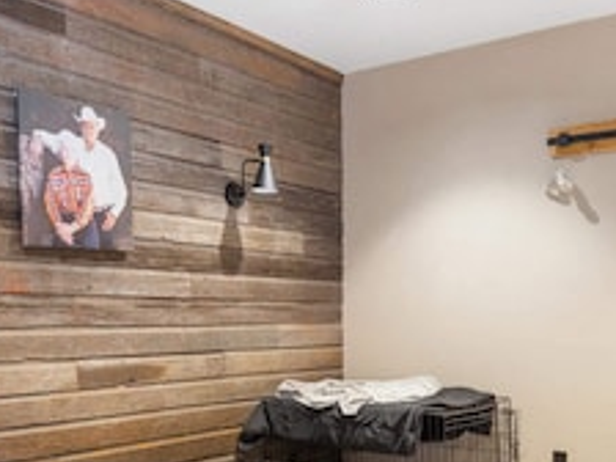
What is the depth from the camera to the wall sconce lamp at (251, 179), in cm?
391.8
